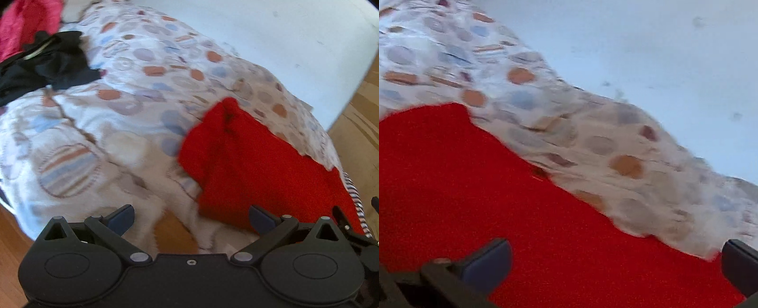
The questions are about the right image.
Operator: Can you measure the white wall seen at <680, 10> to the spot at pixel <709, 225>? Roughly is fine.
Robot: 118 cm
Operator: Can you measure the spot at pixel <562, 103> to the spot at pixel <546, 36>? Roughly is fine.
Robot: 109 cm
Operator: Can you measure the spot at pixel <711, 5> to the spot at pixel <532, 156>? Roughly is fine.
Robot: 129 cm
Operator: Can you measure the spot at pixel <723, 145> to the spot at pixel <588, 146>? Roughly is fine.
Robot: 99 cm
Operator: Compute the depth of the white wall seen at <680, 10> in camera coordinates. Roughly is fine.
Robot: Somewhere near 135 cm.
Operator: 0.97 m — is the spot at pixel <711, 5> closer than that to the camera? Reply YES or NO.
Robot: NO.
